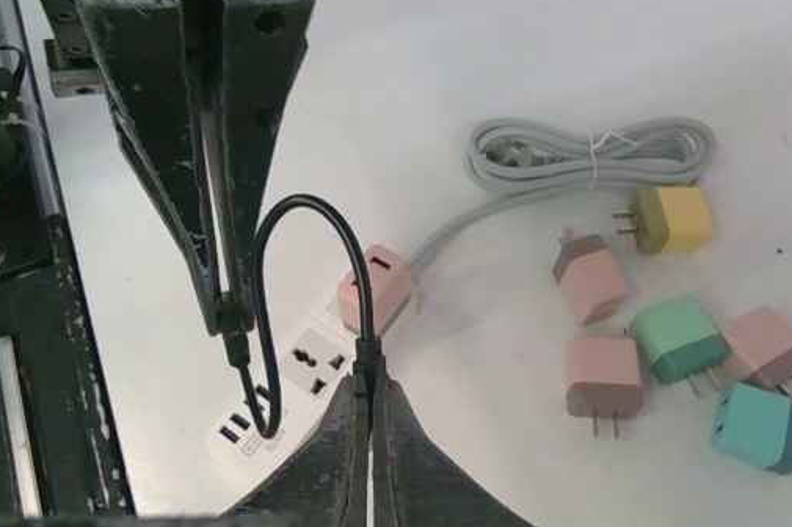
Scanning the photo bottom row first and moving up, which gets encountered later, the white plastic power strip or the pink plug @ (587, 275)? Return JSON. Answer: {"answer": "the pink plug"}
If you push the pink plug sideways from its right side, as seen from the camera, does it move toward the gripper or away from the gripper? Return JSON. Answer: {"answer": "toward the gripper"}
If you reflected this image in a mirror held along its bottom edge, would the reflection show the white plastic power strip to the left or right of the pink plug? Return JSON. Answer: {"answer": "left"}
